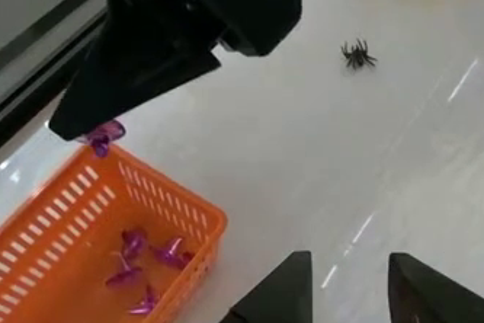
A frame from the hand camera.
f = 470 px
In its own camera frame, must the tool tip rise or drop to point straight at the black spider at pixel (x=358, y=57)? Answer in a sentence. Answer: In the gripper's camera frame, the direction toward the black spider at pixel (x=358, y=57) is up.
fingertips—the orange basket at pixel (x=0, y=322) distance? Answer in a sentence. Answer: The distance separating the orange basket at pixel (x=0, y=322) from the fingertips is 28.6 centimeters.
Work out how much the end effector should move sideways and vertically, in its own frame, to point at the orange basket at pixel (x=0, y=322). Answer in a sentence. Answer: To center the orange basket at pixel (x=0, y=322) on the tool axis, the gripper moves 20.7 centimeters left and 12.4 centimeters down.
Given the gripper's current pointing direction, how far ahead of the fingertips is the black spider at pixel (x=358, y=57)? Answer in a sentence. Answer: The gripper's remaining advance to be level with the black spider at pixel (x=358, y=57) is 32.5 centimeters.
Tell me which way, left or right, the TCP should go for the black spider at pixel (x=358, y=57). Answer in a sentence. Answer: Horizontally, the black spider at pixel (x=358, y=57) is offset from the gripper to the right.
